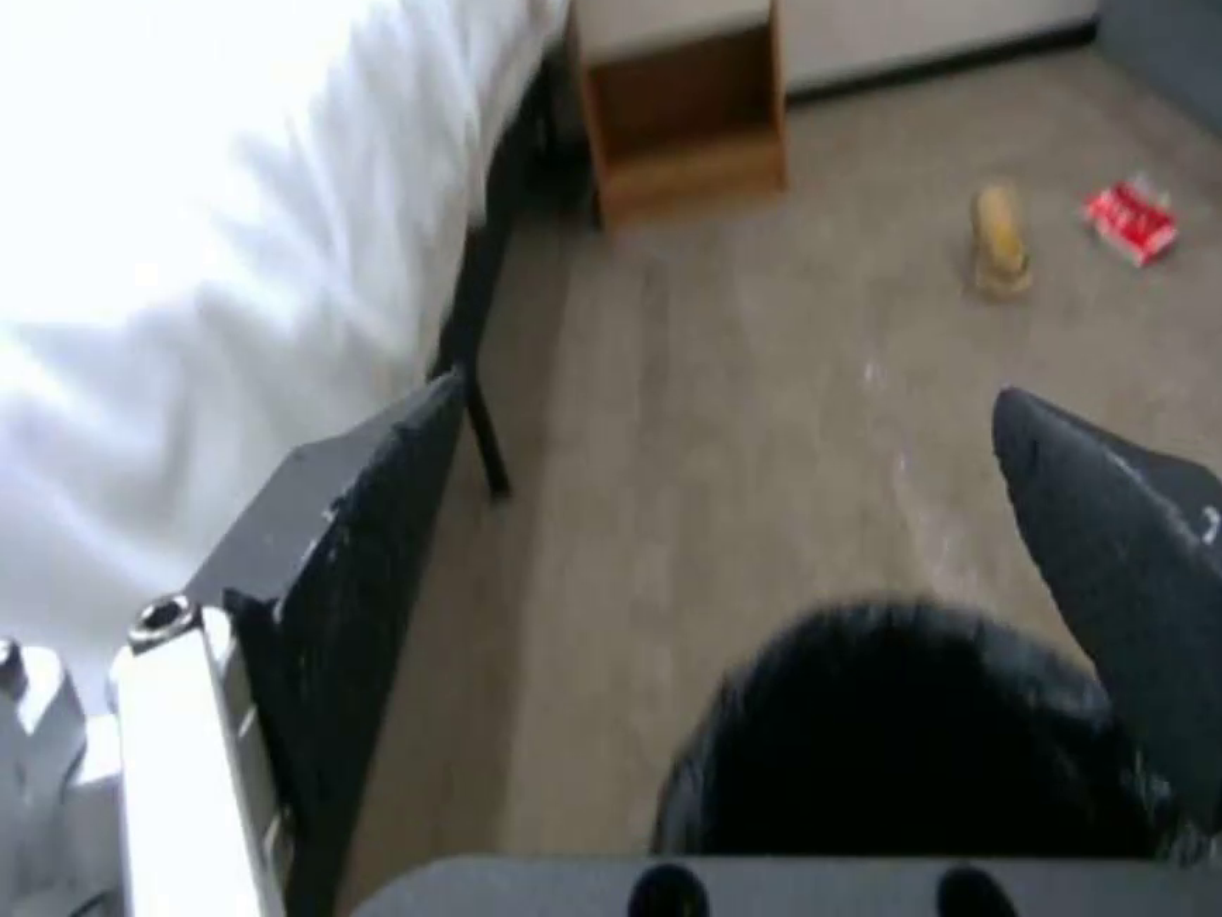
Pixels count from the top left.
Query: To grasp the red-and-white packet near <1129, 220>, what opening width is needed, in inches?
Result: 4.1 inches
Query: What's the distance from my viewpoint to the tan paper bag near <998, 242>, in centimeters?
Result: 107.8 centimeters
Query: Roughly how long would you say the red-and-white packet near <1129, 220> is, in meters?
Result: 0.147 meters
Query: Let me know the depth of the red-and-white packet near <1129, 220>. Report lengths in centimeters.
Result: 112.8 centimeters
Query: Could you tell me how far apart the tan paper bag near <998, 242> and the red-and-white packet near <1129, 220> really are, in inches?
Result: 9.8 inches
